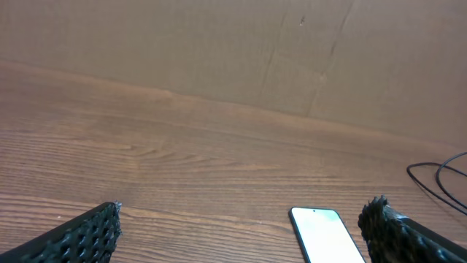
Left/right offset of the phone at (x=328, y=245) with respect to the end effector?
Right 0.120 m
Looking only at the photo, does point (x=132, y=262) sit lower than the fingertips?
Yes
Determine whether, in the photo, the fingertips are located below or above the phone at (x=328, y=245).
Above
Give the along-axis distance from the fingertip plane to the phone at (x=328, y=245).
0.132 m
